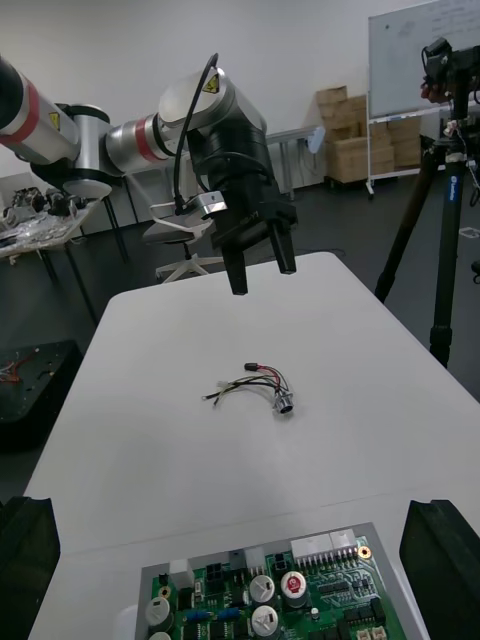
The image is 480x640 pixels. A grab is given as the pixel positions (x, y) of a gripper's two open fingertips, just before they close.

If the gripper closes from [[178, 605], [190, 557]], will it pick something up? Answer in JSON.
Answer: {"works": true}

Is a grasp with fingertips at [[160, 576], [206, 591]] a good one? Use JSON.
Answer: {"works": true}

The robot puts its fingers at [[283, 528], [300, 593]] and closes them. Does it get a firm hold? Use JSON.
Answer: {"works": false, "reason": "slips"}

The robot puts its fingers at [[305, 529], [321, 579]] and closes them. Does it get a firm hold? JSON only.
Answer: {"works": true}

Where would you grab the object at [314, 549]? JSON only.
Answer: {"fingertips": [[309, 519], [336, 589]]}

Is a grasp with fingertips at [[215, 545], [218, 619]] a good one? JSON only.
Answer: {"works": true}

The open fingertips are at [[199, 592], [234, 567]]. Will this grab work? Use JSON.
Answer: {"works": false, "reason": "blocked"}

